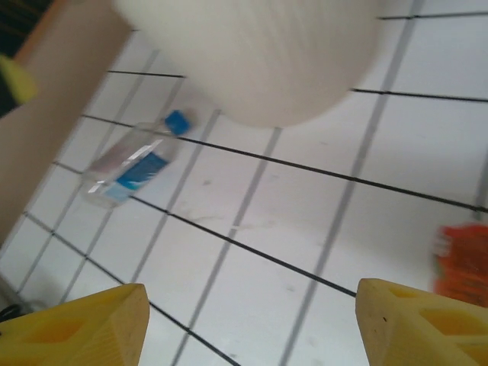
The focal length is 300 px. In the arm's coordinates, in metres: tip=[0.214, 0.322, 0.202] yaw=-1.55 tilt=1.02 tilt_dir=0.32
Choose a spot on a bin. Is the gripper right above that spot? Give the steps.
Bin: pixel (259, 53)
Going straight down, the gripper lands at: (351, 324)
Error right in the picture ≈ -0.017 m
Error up in the picture ≈ 0.192 m
Picture right, in the arm's axes = (cos(yaw), sin(yaw)) = (cos(-1.55), sin(-1.55)) = (0.021, -1.000)
Picture up, in the arm's axes = (-sin(yaw), cos(yaw)) = (1.000, 0.021)
Move = error right × picture right + error up × picture up = -0.017 × (0.021, -1.000) + 0.192 × (1.000, 0.021) = (0.192, 0.021) m
Target = tip + move = (0.214, 0.322) + (0.192, 0.021) = (0.406, 0.343) m
Distance to move = √(0.192² + 0.021²) = 0.193 m
Lined up (within 0.02 m)? 0.193 ≥ 0.02, so no
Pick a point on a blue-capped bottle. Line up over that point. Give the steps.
Blue-capped bottle: pixel (133, 164)
Going straight down, the gripper lands at: (351, 324)
Error right in the picture ≈ -0.220 m
Error up in the picture ≈ 0.189 m
Picture right, in the arm's axes = (cos(yaw), sin(yaw)) = (cos(-1.55), sin(-1.55)) = (0.021, -1.000)
Picture up, in the arm's axes = (-sin(yaw), cos(yaw)) = (1.000, 0.021)
Move = error right × picture right + error up × picture up = -0.220 × (0.021, -1.000) + 0.189 × (1.000, 0.021) = (0.184, 0.224) m
Target = tip + move = (0.214, 0.322) + (0.184, 0.224) = (0.398, 0.546) m
Distance to move = √(0.184² + 0.224²) = 0.290 m
Lined up to begin with (within 0.02 m)? 0.290 ≥ 0.02, so no
